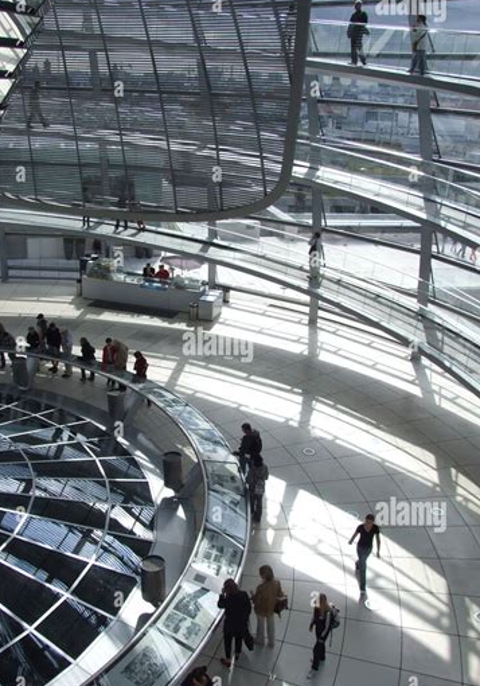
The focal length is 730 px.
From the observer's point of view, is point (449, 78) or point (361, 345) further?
point (361, 345)

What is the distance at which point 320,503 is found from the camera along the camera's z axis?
15.7 m

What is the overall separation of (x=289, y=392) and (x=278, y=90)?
8.16 meters

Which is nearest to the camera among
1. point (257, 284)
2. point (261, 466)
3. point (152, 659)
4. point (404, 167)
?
point (152, 659)

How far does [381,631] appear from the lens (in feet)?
39.4

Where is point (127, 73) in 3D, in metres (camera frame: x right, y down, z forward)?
(-3.17, -7.53, 20.64)

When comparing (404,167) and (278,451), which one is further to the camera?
(404,167)

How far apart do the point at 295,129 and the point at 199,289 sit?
10515 millimetres

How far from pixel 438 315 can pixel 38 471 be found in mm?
11578

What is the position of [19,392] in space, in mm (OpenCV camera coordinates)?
(-6326, 1407, 20665)

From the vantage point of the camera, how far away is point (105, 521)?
14666 millimetres

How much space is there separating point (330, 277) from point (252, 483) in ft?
33.2

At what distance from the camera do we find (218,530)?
1333 cm

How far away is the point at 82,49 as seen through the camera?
20572mm

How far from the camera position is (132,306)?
91.7 ft

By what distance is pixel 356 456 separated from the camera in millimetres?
17552

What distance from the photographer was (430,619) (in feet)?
40.4

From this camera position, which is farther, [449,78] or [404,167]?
[404,167]

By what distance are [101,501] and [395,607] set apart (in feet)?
21.1

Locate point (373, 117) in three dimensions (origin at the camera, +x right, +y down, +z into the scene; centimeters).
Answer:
(412, -697, 2306)

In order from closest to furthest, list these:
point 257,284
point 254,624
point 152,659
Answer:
1. point 152,659
2. point 254,624
3. point 257,284

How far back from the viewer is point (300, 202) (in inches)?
1079

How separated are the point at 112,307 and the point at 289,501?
1445 centimetres
